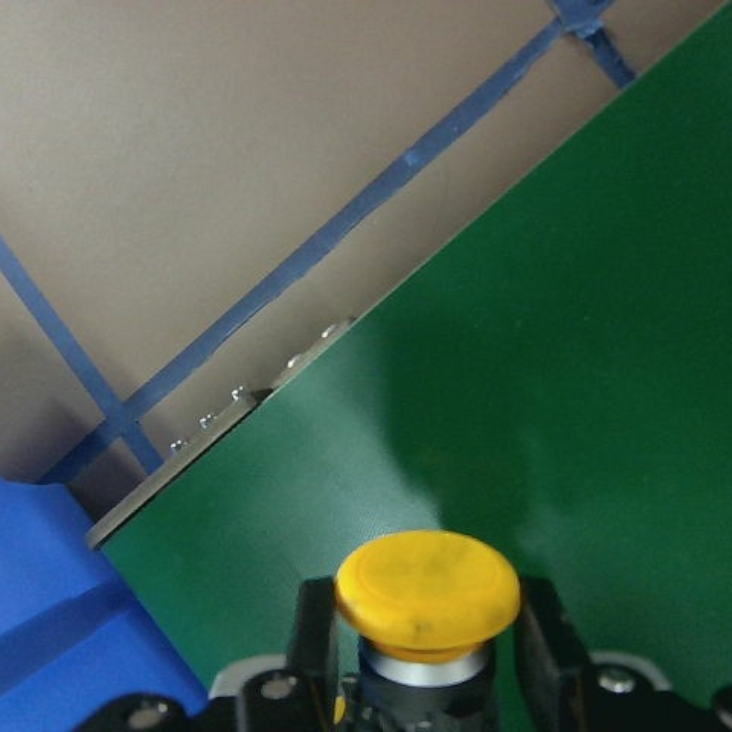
The distance from the fingertips to the green conveyor belt near column 603, row 389 is 8 centimetres.
The distance separating the blue bin near column 9, row 629 from the fingertips is 14 centimetres.
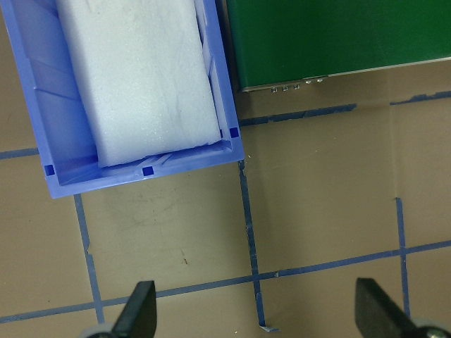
The distance from the fingertips to the blue bin near column 65, row 140 is 29 centimetres.
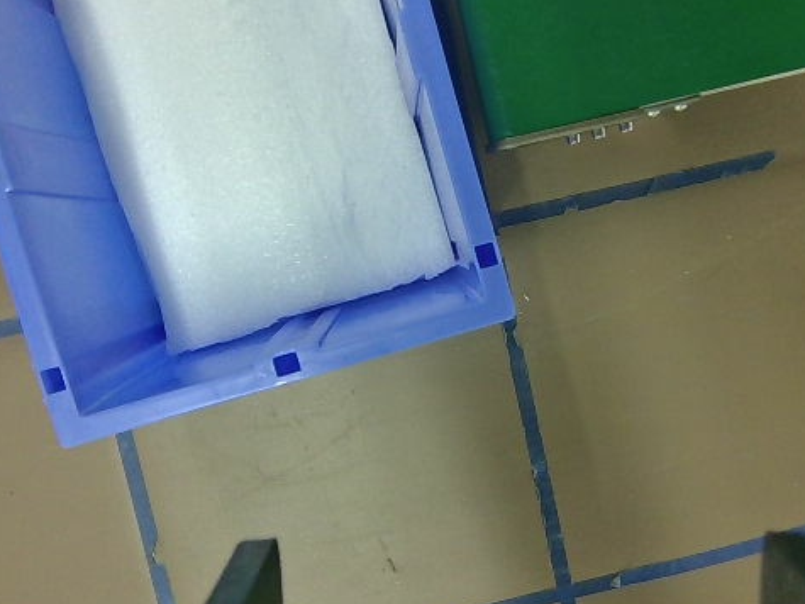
The distance from the fingertips to the blue bin near column 73, row 268 is 28 centimetres.
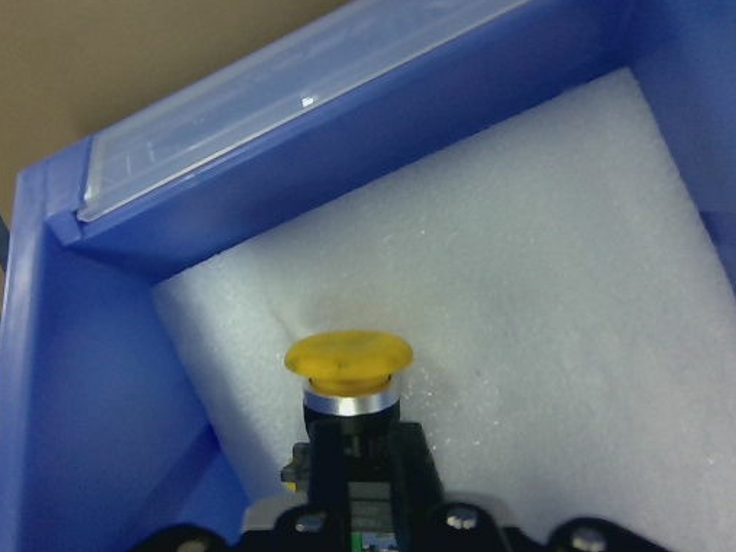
The distance from the fingertips to the yellow-capped button near column 352, row 361 is 3 centimetres.
